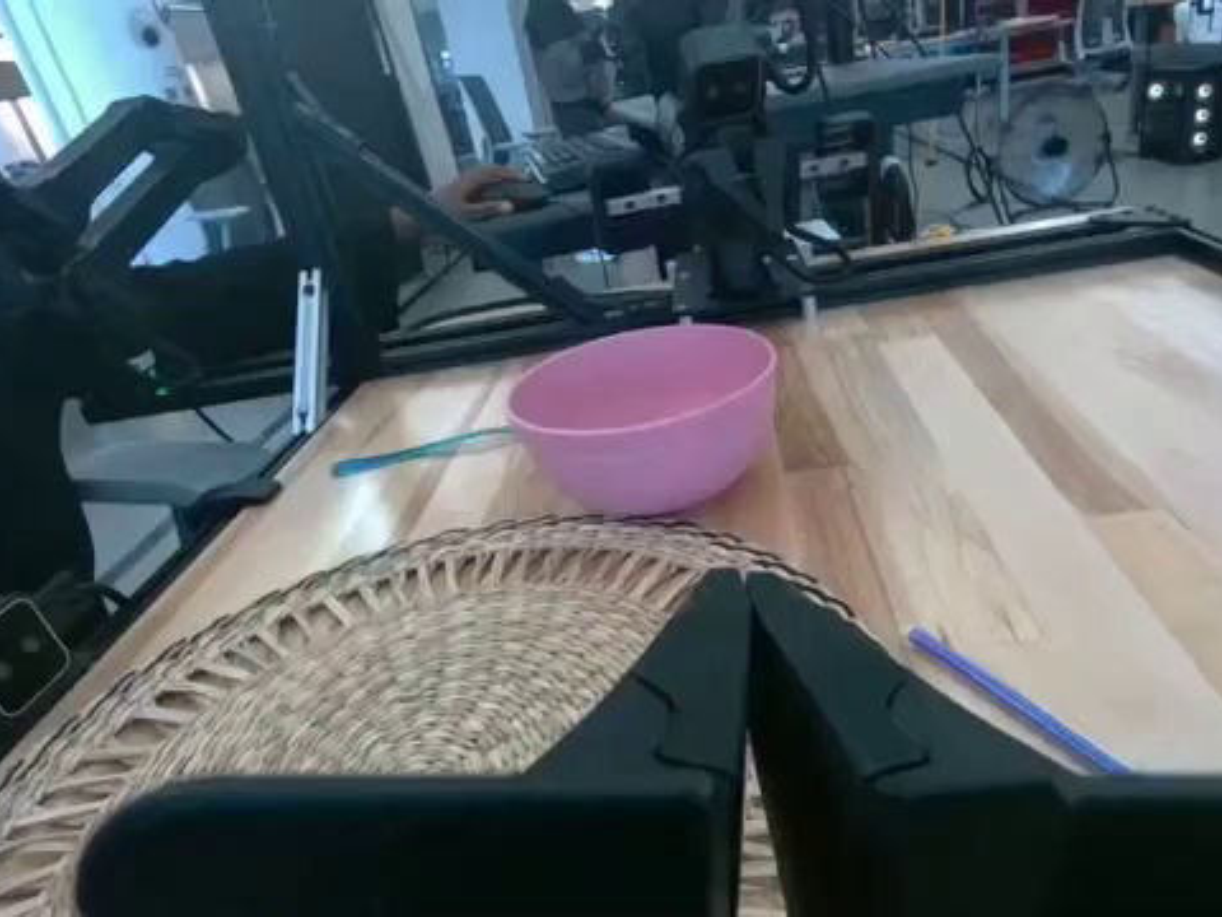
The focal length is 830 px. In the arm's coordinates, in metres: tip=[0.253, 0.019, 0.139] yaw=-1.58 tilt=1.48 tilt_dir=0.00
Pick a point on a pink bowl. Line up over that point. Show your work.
Pink bowl: at (627, 390)
Spot straight below the gripper: below the picture
Gap right in the picture ≈ -0.056 m
Gap up in the picture ≈ 0.415 m
Picture right, in the arm's axes = (cos(yaw), sin(yaw)) = (cos(-1.58), sin(-1.58)) = (-0.009, -1.000)
Picture up, in the arm's axes = (-sin(yaw), cos(yaw)) = (1.000, -0.009)
Move = gap right * picture right + gap up * picture up = -0.056 * (-0.009, -1.000) + 0.415 * (1.000, -0.009) = (0.416, 0.052) m
New position = tip + move = (0.253, 0.019) + (0.416, 0.052) = (0.669, 0.071) m
Length of the move = sqrt(0.416^2 + 0.052^2) = 0.419 m
Already lined up (within 0.02 m)? 0.419 >= 0.02, so no
